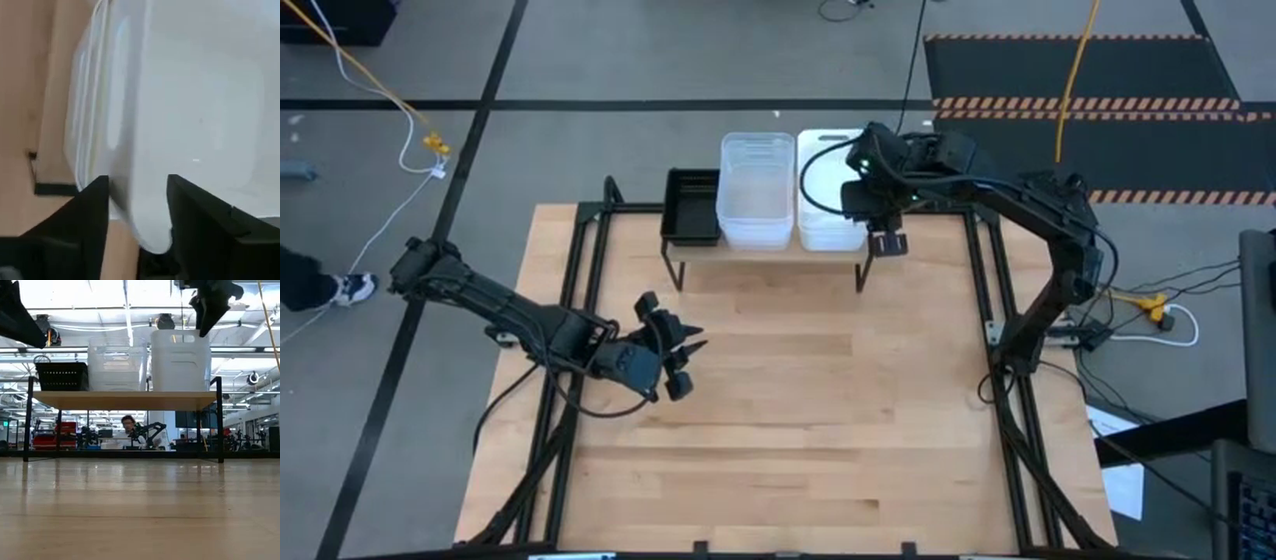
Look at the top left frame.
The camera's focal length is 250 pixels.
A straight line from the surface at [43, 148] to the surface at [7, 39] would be 19.7 centimeters long.
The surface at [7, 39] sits 31.5 centimeters from the camera.
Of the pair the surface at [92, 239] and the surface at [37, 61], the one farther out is the surface at [37, 61].
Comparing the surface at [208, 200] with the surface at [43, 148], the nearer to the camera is the surface at [208, 200].
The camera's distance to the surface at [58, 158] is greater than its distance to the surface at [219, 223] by 15.2 centimeters.
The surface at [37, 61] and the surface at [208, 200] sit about 32.8 centimeters from each other.
